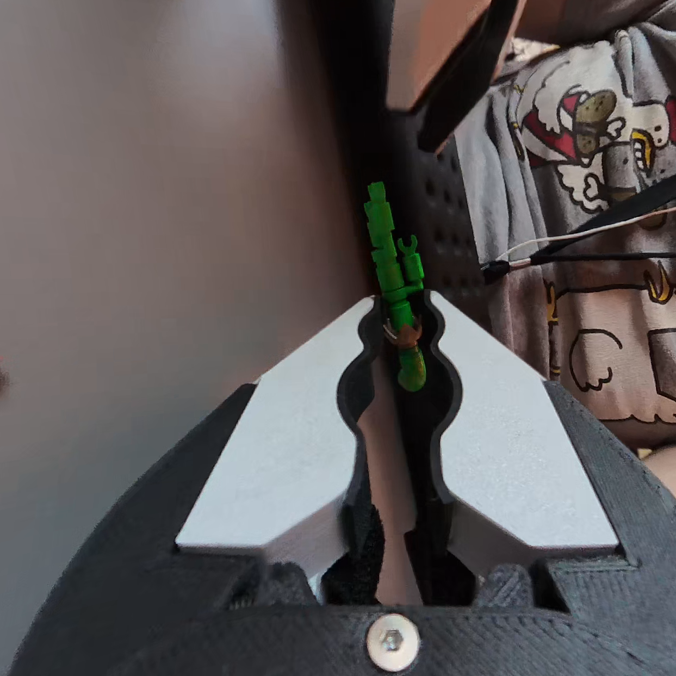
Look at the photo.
### Could you figure out which of point (412, 74) and point (212, 263) is farther away?
Point (212, 263).

### Could you tell me how far apart point (515, 234) and point (363, 51) really are? Give it in centimetres. No need to be exact. Write numbers in words.
Eighteen centimetres.

### Need to know the nearer one: point (363, 51) or point (515, 234).
Point (363, 51).

### Between point (160, 111) and point (438, 498), which is at greater depth?
Point (160, 111).

### How much distance separates the camera from point (22, 123)? Give it in centimetres. No need to be exact. Write numbers in words.
Ten centimetres.

### Between point (212, 263) and point (412, 74), how far is it? Give it in centimetres. No need to be exact. Write numbers in words.
Eight centimetres.

